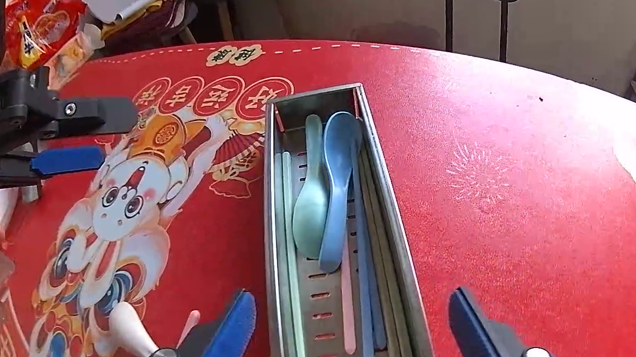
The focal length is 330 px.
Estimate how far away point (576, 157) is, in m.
0.291
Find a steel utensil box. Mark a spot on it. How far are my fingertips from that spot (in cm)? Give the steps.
Where the fingertips would meet: pixel (352, 295), depth: about 12.9 cm
Steel utensil box: pixel (407, 272), depth: about 20.6 cm
Ahead = object depth - fingertip depth = 20.6 - 12.9 = 7.7 cm
Right of the fingertips: about 3.6 cm
Down from the fingertips: about 0.6 cm
Total distance = sqrt(ahead^2 + right^2 + down^2) = sqrt(7.7^2 + 3.6^2 + 0.6^2) = 8.5 cm
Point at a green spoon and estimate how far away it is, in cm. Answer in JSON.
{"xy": [310, 203], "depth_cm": 26.5}
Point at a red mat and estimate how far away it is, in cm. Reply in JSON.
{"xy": [537, 224], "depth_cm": 25.7}
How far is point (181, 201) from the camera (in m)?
0.306
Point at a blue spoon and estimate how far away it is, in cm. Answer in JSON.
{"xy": [338, 192], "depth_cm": 26.5}
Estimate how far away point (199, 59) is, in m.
0.461
